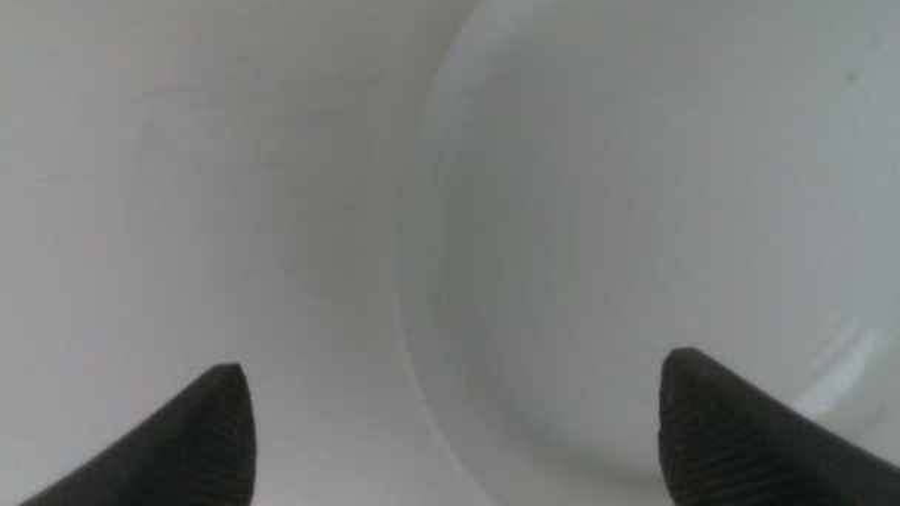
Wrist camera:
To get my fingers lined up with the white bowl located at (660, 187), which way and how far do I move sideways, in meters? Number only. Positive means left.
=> -0.054
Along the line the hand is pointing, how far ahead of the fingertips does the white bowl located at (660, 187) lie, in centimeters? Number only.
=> 6.8
